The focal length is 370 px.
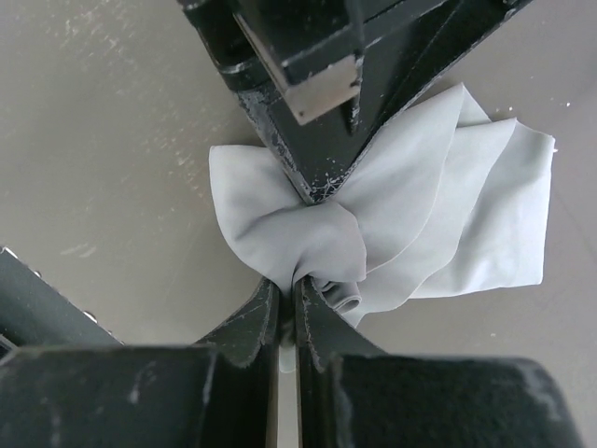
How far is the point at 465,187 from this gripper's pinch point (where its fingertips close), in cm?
8.4

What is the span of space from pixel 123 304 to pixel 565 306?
20.6 centimetres

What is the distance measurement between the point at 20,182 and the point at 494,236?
0.615ft

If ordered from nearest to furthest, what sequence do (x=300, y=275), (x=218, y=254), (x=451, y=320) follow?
(x=300, y=275), (x=218, y=254), (x=451, y=320)

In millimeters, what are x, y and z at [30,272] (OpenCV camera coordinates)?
(-102, 17, 137)

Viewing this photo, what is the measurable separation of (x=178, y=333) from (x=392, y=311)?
9.3cm

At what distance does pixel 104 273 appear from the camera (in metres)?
0.141

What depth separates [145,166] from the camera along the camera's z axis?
13.7cm

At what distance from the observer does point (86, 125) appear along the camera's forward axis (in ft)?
0.431

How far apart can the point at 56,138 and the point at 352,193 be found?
111 mm

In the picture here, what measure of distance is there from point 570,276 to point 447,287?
0.072 meters

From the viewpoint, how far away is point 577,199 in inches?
6.74

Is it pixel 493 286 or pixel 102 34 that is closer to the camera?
pixel 102 34

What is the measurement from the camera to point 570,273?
0.583ft

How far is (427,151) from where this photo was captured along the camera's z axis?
0.147 metres

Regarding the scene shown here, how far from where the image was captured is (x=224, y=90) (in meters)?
0.137

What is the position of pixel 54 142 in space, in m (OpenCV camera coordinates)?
(-0.088, -0.031, 0.130)

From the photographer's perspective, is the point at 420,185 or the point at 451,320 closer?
the point at 420,185

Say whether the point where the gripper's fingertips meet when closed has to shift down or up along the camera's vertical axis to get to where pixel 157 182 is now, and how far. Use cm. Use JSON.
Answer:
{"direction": "up", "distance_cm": 3.7}

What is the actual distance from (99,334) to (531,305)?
19.6 cm

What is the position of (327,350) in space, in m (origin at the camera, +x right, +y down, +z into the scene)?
(0.006, 0.025, 0.073)

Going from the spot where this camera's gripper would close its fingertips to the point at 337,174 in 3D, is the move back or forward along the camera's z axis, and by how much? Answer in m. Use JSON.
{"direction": "back", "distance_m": 0.025}

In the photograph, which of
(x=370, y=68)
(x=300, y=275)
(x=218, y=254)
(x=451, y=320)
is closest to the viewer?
(x=370, y=68)

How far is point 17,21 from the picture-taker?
0.123 m

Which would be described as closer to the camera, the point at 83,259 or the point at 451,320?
the point at 83,259

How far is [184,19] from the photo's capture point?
13.1 cm

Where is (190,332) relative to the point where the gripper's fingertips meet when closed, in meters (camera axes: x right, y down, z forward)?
(-0.041, 0.023, 0.001)
